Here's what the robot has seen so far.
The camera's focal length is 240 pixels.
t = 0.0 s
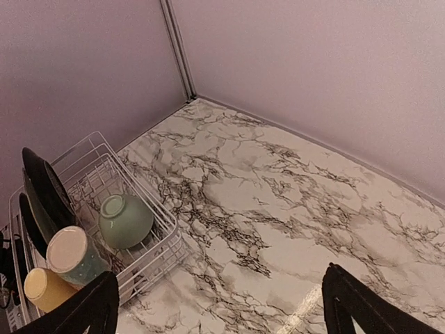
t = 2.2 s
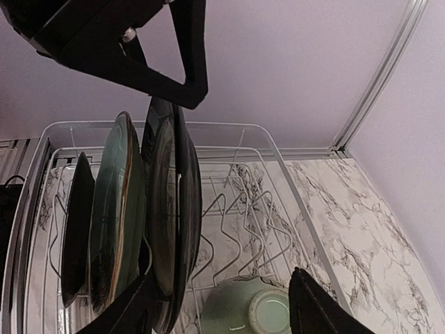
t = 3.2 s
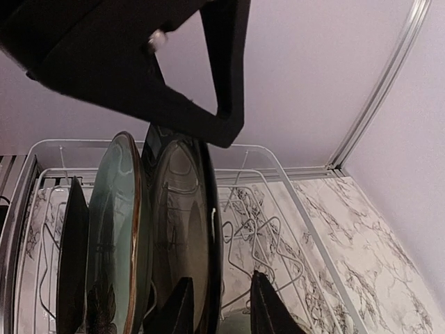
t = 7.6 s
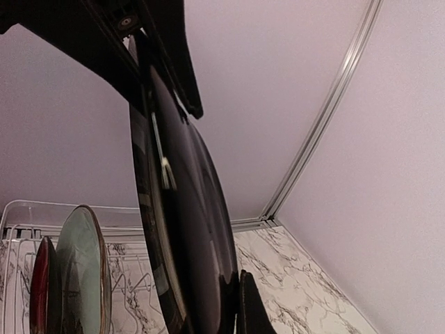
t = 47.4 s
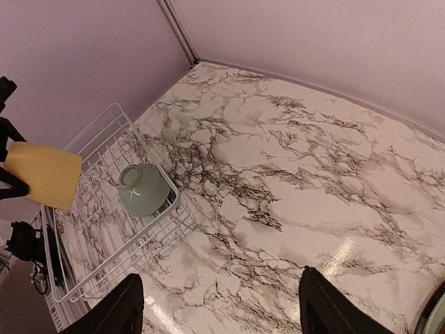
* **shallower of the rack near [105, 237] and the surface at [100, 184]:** rack near [105, 237]
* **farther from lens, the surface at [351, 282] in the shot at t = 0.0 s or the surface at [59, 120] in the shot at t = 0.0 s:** surface at [59, 120] in the shot at t = 0.0 s
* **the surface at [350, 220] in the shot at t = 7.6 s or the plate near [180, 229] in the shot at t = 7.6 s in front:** plate near [180, 229] in the shot at t = 7.6 s
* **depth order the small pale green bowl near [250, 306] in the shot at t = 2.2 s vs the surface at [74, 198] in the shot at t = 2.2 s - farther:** small pale green bowl near [250, 306] in the shot at t = 2.2 s
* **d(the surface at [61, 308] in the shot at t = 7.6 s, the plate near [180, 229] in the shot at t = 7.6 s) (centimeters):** 20.3
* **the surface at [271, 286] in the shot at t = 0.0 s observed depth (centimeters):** 34.1
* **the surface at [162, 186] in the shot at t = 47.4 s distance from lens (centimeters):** 45.4
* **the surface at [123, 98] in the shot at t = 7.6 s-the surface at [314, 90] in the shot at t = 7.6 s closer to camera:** surface at [123, 98] in the shot at t = 7.6 s
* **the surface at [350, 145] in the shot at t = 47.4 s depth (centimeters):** 40.4
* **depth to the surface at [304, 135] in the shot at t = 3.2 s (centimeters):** 53.3
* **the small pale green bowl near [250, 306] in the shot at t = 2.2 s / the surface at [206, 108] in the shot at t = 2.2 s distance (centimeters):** 35.3
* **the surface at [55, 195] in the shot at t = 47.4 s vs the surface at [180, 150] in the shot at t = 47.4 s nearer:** surface at [55, 195] in the shot at t = 47.4 s
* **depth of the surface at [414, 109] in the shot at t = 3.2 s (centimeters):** 41.2
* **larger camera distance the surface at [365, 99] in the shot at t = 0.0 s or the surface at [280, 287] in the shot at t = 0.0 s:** surface at [365, 99] in the shot at t = 0.0 s
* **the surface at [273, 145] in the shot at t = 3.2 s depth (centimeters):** 52.3
